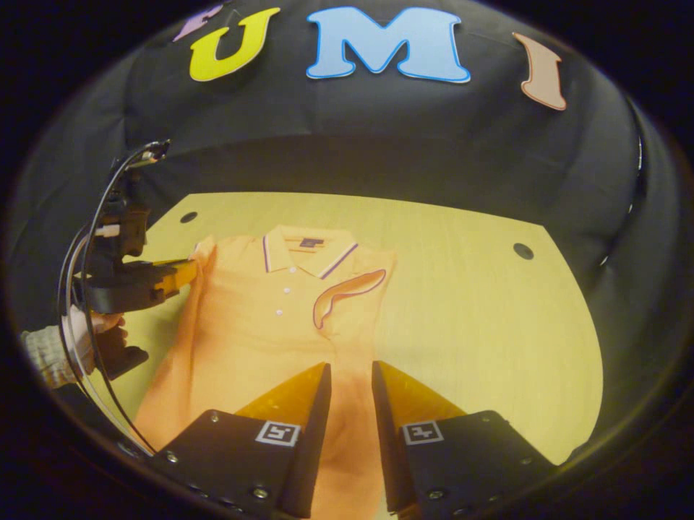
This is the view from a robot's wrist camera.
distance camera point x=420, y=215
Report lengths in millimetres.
Approx. 518 millimetres
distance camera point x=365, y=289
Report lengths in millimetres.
Approx. 330 millimetres
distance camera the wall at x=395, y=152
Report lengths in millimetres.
Approx. 474 millimetres
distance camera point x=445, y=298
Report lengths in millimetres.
Approx. 327 millimetres
